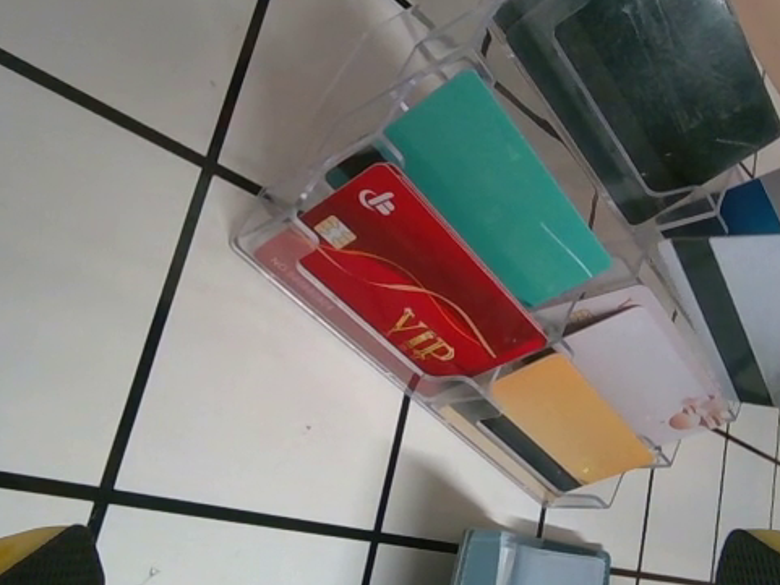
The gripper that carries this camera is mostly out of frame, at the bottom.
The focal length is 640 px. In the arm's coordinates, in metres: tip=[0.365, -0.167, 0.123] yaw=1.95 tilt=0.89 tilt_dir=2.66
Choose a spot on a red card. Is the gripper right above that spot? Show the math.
Red card: pixel (390, 256)
Spot straight below the gripper: (125, 471)
Gap right in the image ~ 0.064 m
Gap up in the image ~ 0.063 m
Image right, in the arm's axes = (cos(yaw), sin(yaw)) = (cos(1.95), sin(1.95)) = (-0.370, 0.929)
Image up, in the arm's axes = (-sin(yaw), cos(yaw)) = (-0.929, -0.370)
Move = gap right * image right + gap up * image up = 0.064 * (-0.370, 0.929) + 0.063 * (-0.929, -0.370) = (-0.082, 0.036) m
Goal = tip + move = (0.365, -0.167) + (-0.082, 0.036) = (0.283, -0.131) m
Distance to move = sqrt((-0.082)**2 + 0.036**2) = 0.090 m
Lined up (within 0.02 m)? 0.090 >= 0.02, so no
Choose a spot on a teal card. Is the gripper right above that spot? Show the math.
Teal card: pixel (469, 159)
Spot straight below the gripper: (125, 471)
Gap right in the image ~ 0.072 m
Gap up in the image ~ 0.089 m
Image right, in the arm's axes = (cos(yaw), sin(yaw)) = (cos(1.95), sin(1.95)) = (-0.370, 0.929)
Image up, in the arm's axes = (-sin(yaw), cos(yaw)) = (-0.929, -0.370)
Move = gap right * image right + gap up * image up = 0.072 * (-0.370, 0.929) + 0.089 * (-0.929, -0.370) = (-0.109, 0.034) m
Goal = tip + move = (0.365, -0.167) + (-0.109, 0.034) = (0.256, -0.133) m
Distance to move = sqrt((-0.109)**2 + 0.034**2) = 0.114 m
Lined up (within 0.02 m)? 0.114 >= 0.02, so no
